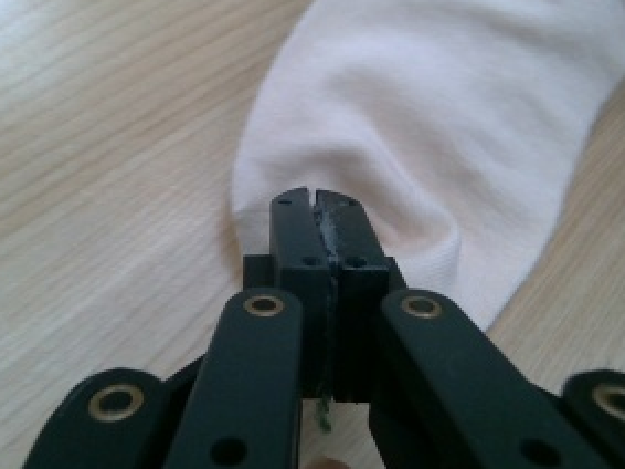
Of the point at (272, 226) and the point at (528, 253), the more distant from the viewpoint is the point at (528, 253).
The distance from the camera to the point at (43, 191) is 4 inches.
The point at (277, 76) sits 5 inches from the camera.
